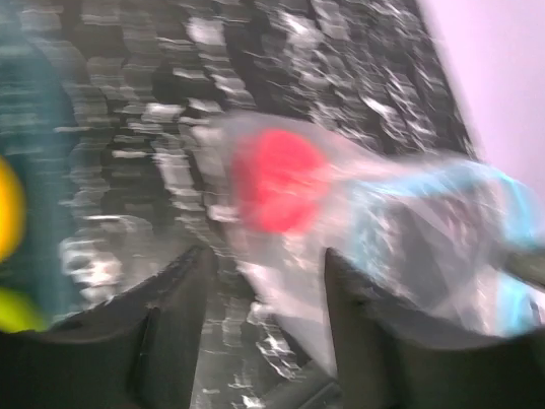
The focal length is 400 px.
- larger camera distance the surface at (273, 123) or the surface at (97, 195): surface at (273, 123)
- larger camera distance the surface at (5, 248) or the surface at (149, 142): surface at (149, 142)
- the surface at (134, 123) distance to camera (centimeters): 35.3
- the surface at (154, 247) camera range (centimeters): 34.3
